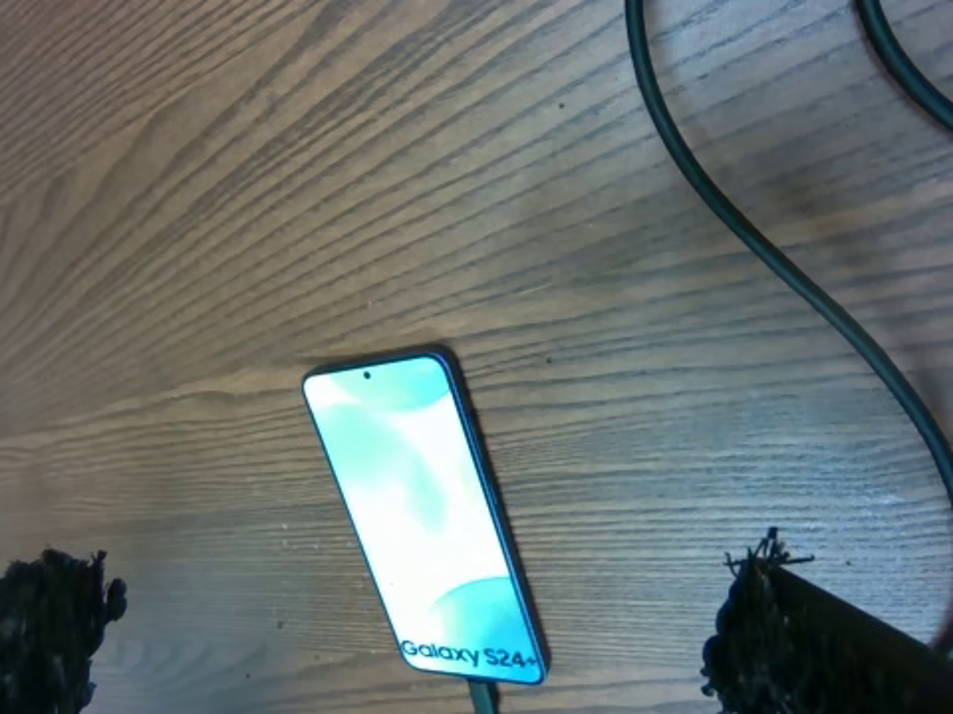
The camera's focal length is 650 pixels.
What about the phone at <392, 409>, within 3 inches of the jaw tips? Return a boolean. false
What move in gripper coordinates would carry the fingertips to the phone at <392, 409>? left 0.5 inches; down 2.3 inches; forward 6.3 inches
